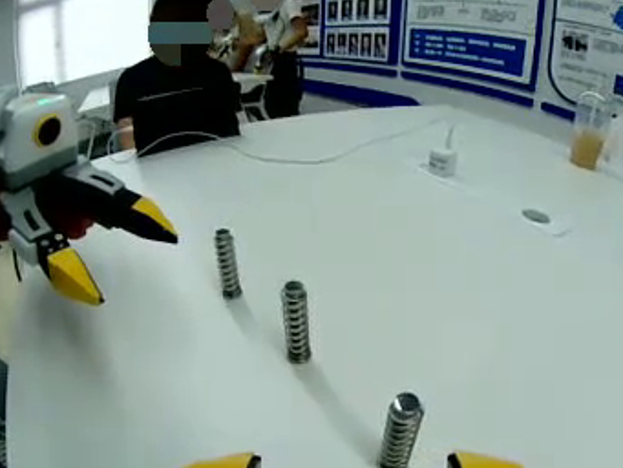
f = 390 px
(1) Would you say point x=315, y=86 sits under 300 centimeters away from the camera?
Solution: No
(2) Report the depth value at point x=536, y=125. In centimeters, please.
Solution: 201.5 centimeters
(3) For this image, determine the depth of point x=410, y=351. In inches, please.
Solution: 9.7 inches
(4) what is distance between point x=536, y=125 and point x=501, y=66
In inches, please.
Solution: 17.5 inches
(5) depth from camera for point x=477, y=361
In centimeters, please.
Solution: 23.4 centimeters
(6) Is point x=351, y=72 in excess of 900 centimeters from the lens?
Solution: No
